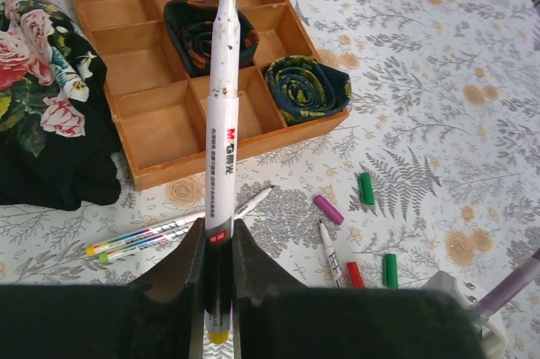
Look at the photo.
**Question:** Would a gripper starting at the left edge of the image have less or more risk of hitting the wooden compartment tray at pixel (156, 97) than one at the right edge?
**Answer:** more

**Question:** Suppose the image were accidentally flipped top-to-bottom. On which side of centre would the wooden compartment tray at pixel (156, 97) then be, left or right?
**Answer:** left

